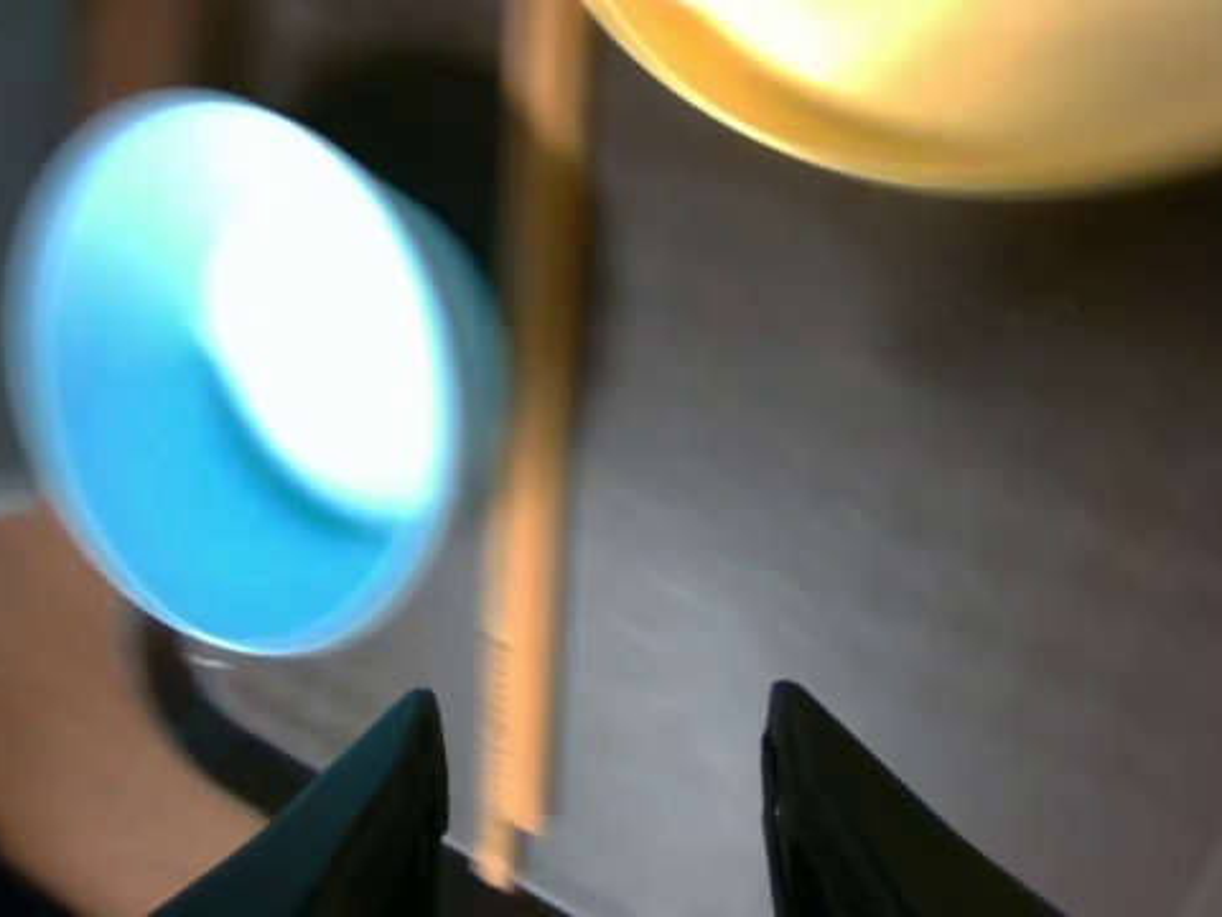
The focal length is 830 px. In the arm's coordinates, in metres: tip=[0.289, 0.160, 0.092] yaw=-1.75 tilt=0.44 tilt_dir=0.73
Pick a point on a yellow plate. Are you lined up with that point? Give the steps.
Yellow plate: pixel (927, 92)
Going straight down, the gripper lands at: (745, 541)
Offset right in the image ≈ 0.032 m
Offset up in the image ≈ 0.093 m
Image right, in the arm's axes = (cos(yaw), sin(yaw)) = (cos(-1.75), sin(-1.75)) = (-0.178, -0.984)
Image up, in the arm's axes = (-sin(yaw), cos(yaw)) = (0.984, -0.178)
Move = offset right × image right + offset up × image up = 0.032 × (-0.178, -0.984) + 0.093 × (0.984, -0.178) = (0.086, -0.048) m
Target = tip + move = (0.289, 0.160) + (0.086, -0.048) = (0.375, 0.112) m
Distance to move = √(0.086² + (-0.048)²) = 0.098 m
Lined up (within 0.02 m)? 0.098 ≥ 0.02, so no
